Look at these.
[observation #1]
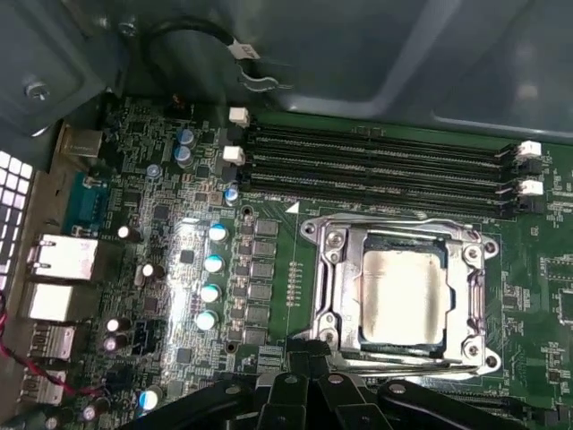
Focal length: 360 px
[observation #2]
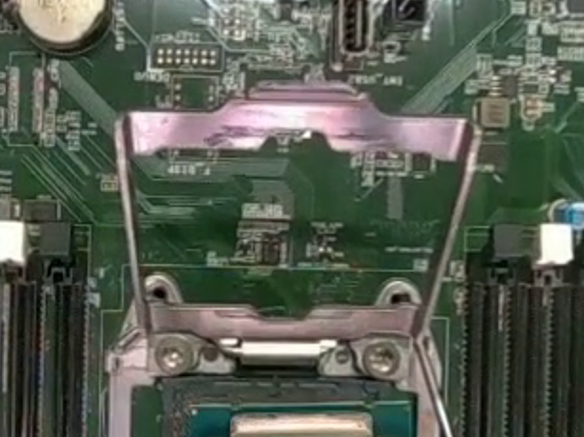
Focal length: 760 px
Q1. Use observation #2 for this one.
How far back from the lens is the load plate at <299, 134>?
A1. 17.6 cm

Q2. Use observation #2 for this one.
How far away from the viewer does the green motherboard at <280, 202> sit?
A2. 17.6 cm

